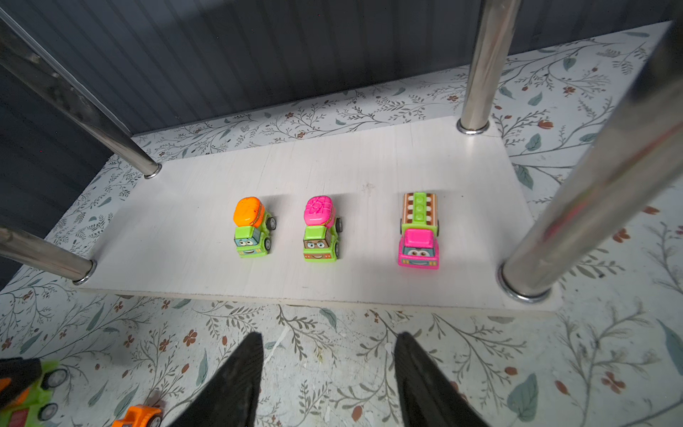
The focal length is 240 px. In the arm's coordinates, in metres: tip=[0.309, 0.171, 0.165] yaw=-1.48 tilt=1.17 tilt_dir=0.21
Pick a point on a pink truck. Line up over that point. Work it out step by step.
Pink truck: pixel (419, 230)
Spot straight below the gripper: (375, 383)
Error right in the image ≈ 0.054 m
Error up in the image ≈ 0.076 m
Image right, in the arm's axes = (cos(yaw), sin(yaw)) = (cos(-1.48), sin(-1.48)) = (0.091, -0.996)
Image up, in the arm's axes = (-sin(yaw), cos(yaw)) = (0.996, 0.091)
Move = error right · image right + error up · image up = 0.054 · (0.091, -0.996) + 0.076 · (0.996, 0.091) = (0.081, -0.047) m
Target = tip + move = (0.309, 0.171) + (0.081, -0.047) = (0.390, 0.124) m
Distance to move = √(0.081² + (-0.047)²) = 0.094 m
Lined up already (within 0.02 m)? 0.094 ≥ 0.02, so no
